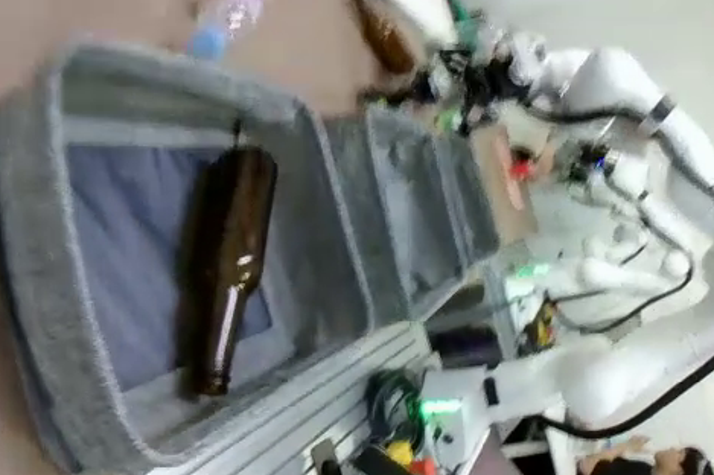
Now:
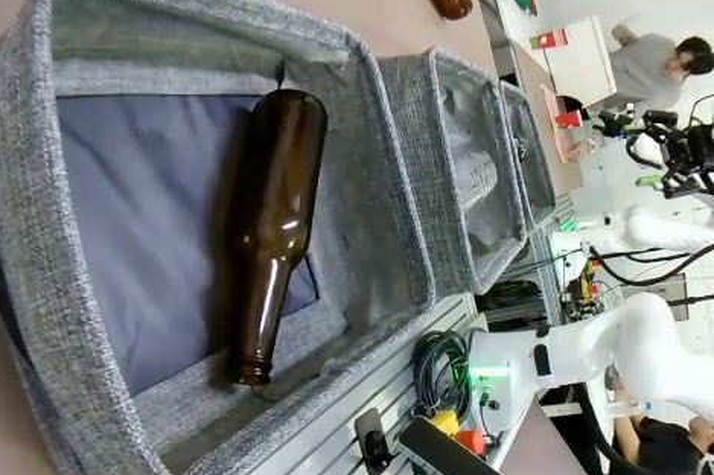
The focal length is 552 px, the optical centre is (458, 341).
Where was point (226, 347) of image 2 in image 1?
[190, 363]
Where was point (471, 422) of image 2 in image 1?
[425, 454]
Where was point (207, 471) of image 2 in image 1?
[173, 446]
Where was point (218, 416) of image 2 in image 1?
[183, 420]
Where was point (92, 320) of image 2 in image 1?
[88, 316]
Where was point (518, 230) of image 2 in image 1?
[459, 269]
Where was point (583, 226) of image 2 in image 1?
[539, 272]
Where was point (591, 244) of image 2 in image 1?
[544, 288]
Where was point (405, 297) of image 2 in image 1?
[347, 323]
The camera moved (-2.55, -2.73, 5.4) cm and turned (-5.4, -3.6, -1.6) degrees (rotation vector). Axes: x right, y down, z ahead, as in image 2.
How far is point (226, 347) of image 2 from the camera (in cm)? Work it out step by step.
Match in image 1: (190, 363)
Lens distortion: too large to triangulate
Estimated depth ≈ 31.4 cm
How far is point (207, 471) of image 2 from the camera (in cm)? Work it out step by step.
Match in image 1: (173, 446)
Lens distortion: too large to triangulate
Estimated depth ≈ 20.2 cm
